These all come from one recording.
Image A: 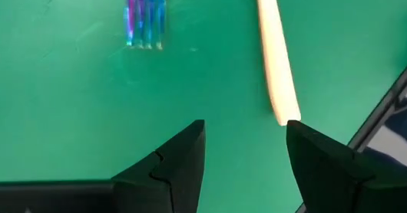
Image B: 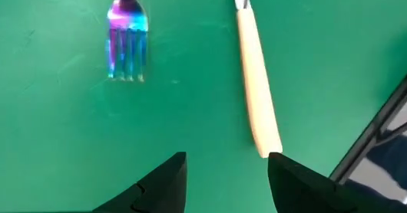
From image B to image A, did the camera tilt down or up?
Down.

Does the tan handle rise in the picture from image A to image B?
No.

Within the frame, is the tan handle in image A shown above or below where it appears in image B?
Above.

